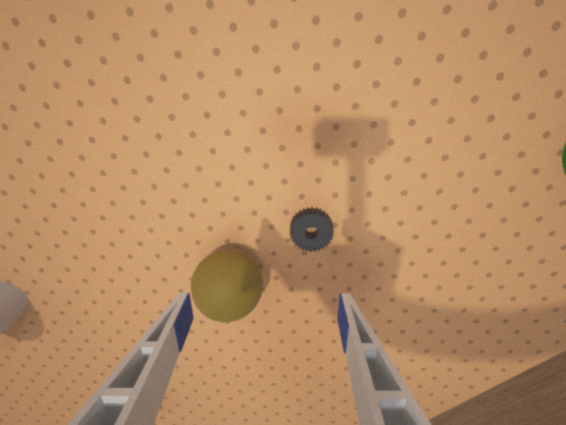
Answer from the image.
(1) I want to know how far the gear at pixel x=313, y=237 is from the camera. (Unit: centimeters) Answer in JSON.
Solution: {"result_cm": 28.3}
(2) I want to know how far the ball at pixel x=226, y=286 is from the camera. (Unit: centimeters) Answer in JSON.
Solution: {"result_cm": 25.2}
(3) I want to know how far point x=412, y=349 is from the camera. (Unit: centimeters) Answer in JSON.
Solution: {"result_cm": 35.0}
